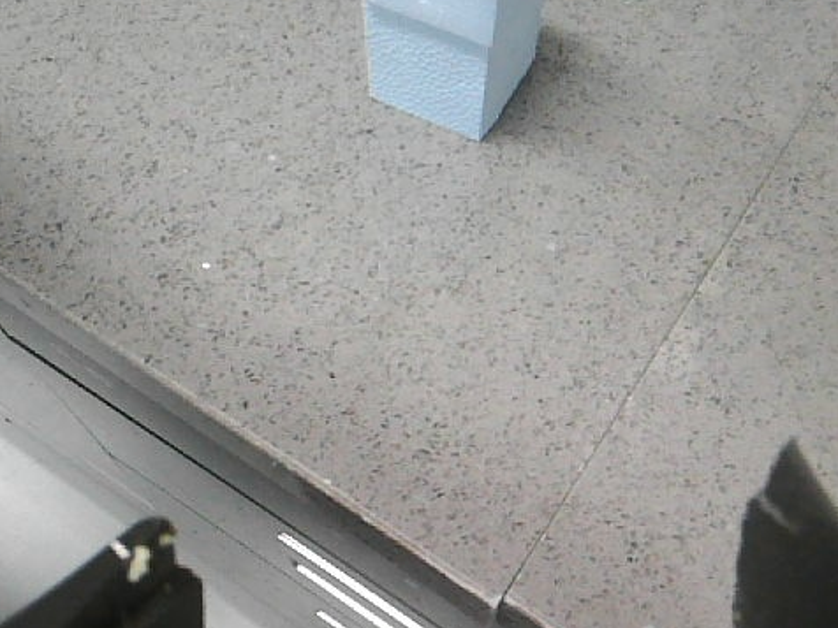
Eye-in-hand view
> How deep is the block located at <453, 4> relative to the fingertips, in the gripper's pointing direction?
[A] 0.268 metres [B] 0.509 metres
A
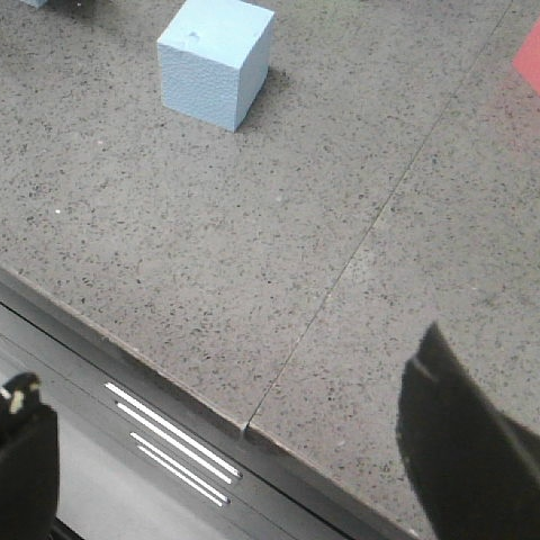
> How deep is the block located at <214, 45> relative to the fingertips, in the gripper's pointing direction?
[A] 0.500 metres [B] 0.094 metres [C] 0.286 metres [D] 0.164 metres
C
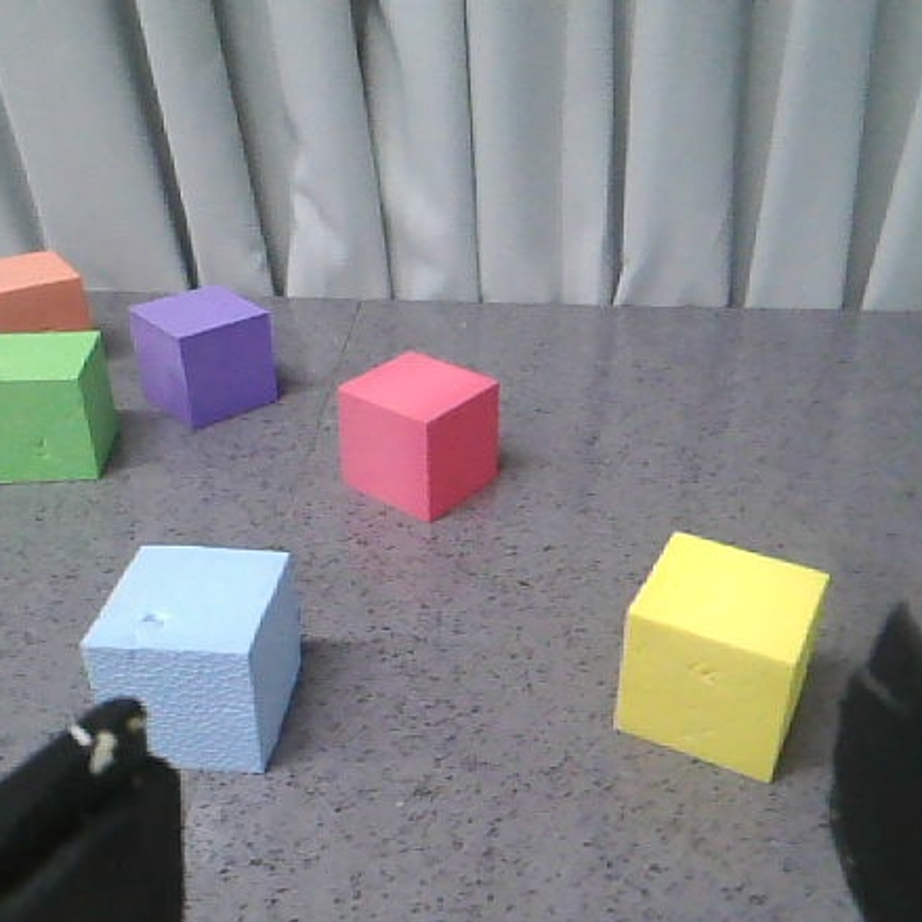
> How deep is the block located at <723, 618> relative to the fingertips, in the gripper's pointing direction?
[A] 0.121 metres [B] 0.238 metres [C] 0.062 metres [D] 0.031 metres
B
